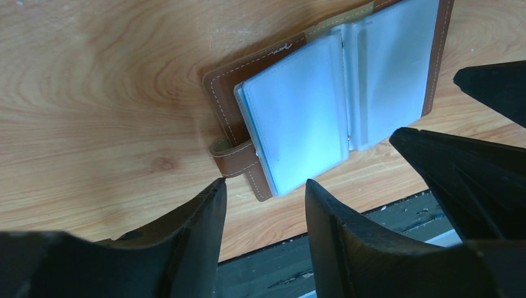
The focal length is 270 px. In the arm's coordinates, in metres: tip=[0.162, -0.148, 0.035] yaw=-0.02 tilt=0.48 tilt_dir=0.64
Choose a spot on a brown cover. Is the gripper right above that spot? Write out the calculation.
Brown cover: at (232, 150)
Going straight down, the gripper lands at: (254, 165)
Offset right in the picture ≈ -0.013 m
Offset up in the picture ≈ 0.015 m
Picture right, in the arm's axes = (cos(yaw), sin(yaw)) = (cos(-0.02), sin(-0.02)) = (1.000, -0.020)
Picture up, in the arm's axes = (-sin(yaw), cos(yaw)) = (0.020, 1.000)
Move = offset right · picture right + offset up · picture up = -0.013 · (1.000, -0.020) + 0.015 · (0.020, 1.000) = (-0.013, 0.015) m
New position = tip + move = (0.162, -0.148) + (-0.013, 0.015) = (0.149, -0.133) m
Length of the move = √((-0.013)² + 0.015²) = 0.01985 m
Lined up (within 0.02 m)? 0.01985 < 0.02, so yes
